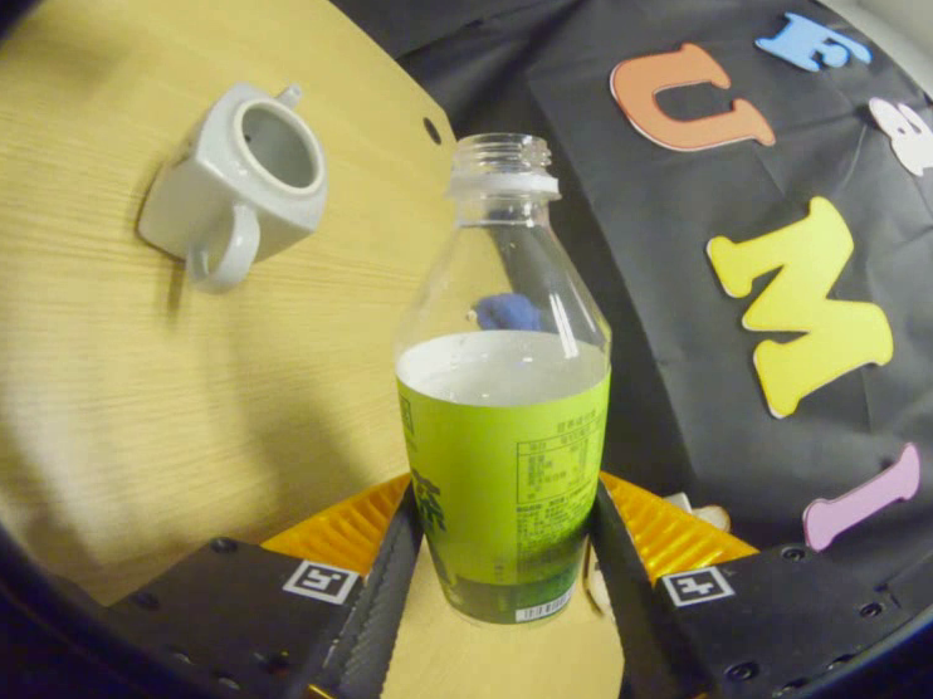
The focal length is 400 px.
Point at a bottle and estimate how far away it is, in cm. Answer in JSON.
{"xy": [502, 343], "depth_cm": 9.1}
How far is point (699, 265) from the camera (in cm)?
60.5
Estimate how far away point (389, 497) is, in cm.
11.3
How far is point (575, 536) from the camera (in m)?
0.104
